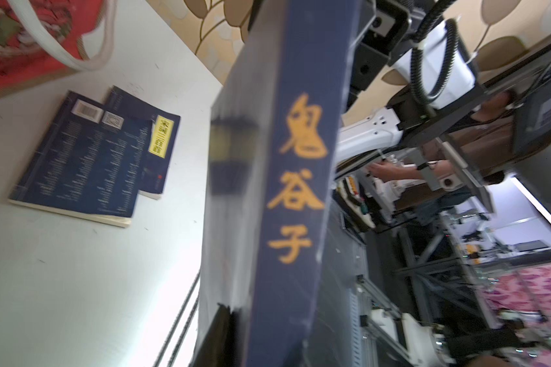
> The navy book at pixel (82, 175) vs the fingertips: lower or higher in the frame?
higher
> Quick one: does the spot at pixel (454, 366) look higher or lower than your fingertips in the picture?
lower
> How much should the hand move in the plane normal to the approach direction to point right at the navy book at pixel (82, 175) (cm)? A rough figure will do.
left by 24cm, down by 3cm
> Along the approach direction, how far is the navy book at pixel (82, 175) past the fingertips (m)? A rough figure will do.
approx. 0.22m
